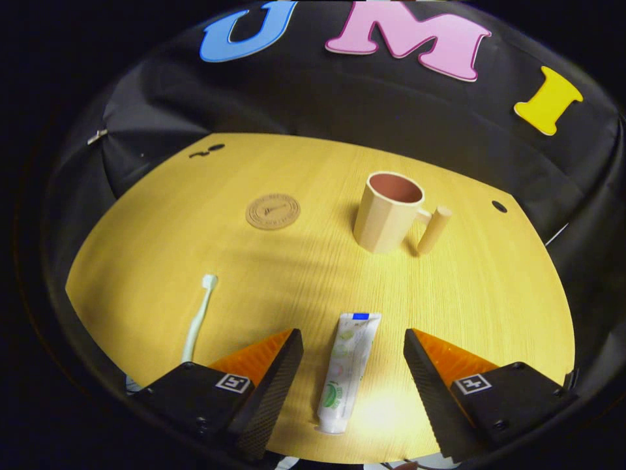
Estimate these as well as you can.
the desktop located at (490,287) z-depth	9.1in.
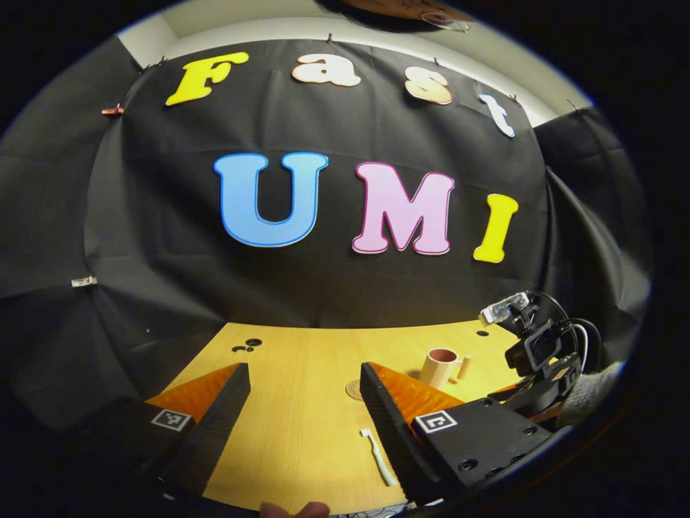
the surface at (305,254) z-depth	28.0in.
